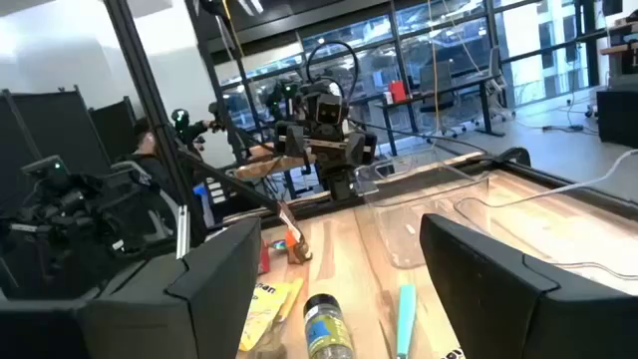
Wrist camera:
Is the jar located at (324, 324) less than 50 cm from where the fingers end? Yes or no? Yes.
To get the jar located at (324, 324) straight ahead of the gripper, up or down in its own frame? Down.
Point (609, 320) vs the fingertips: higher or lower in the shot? Lower.
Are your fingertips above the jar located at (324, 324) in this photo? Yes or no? Yes.
